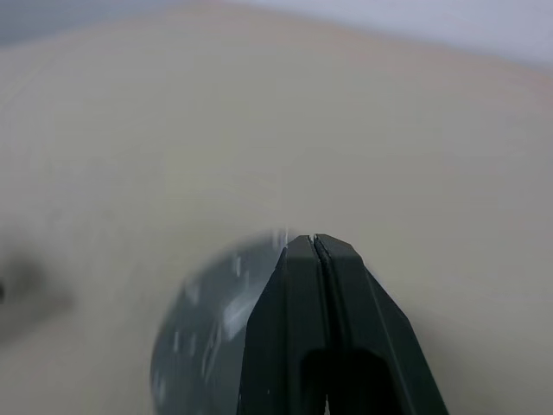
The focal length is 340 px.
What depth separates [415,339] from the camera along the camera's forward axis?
6.3cm

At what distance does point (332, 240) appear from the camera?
0.089 metres

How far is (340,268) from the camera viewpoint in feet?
0.232

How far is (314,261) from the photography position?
0.074m

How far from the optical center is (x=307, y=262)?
74mm

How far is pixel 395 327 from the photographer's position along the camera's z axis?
2.50 inches

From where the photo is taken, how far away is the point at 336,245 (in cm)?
8.3

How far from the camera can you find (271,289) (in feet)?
0.237
